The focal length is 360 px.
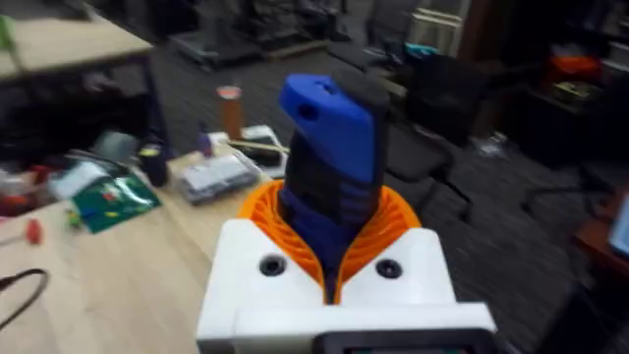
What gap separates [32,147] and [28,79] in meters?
0.50

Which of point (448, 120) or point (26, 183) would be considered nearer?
point (26, 183)

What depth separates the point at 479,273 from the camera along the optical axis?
199.9cm

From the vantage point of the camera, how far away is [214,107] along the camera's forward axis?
11.863 ft

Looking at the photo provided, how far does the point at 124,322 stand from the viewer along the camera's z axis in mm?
631

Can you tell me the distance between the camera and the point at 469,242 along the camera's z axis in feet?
7.22

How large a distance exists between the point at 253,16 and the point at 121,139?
464.2 cm

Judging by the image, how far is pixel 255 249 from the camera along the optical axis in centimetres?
13.7

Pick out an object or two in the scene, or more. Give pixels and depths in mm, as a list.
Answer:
- blue screwdriver (329, 128): 150 mm

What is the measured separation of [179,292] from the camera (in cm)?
68.8

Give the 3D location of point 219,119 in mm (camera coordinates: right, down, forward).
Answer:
(-943, -499, 3423)

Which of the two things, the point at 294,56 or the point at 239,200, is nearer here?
the point at 239,200

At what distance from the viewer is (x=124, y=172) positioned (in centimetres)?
103.1

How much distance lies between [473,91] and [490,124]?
139.4 cm

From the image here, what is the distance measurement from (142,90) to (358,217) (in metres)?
3.84

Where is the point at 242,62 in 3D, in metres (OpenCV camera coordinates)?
(-1.027, -1.471, 4.827)

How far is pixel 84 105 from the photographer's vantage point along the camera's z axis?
2.23m

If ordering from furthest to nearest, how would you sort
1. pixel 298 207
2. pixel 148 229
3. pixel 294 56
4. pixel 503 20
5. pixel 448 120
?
pixel 294 56
pixel 503 20
pixel 448 120
pixel 148 229
pixel 298 207
